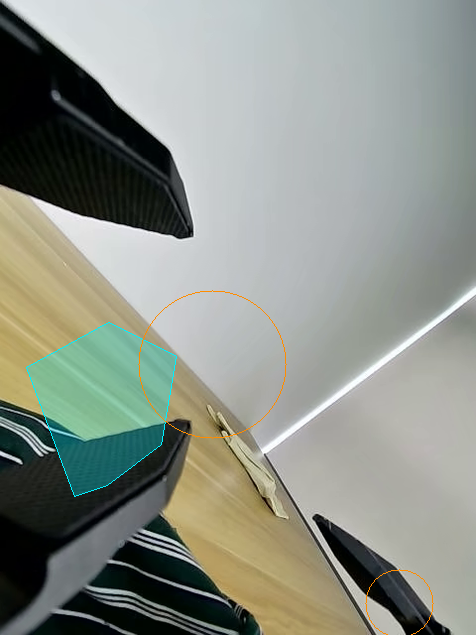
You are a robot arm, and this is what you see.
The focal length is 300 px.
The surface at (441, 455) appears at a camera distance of 817 mm.
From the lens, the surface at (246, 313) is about 848 mm away.
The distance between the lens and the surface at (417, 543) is 726 mm.
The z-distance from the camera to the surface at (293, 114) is 653 mm.
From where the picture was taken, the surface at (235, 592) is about 327 mm away.
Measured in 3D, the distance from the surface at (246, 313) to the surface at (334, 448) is 549 mm.
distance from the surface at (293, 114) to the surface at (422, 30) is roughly 348 mm
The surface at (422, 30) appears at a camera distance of 641 mm.
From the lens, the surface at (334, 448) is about 982 mm away.
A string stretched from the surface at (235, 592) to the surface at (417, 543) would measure 662 mm.
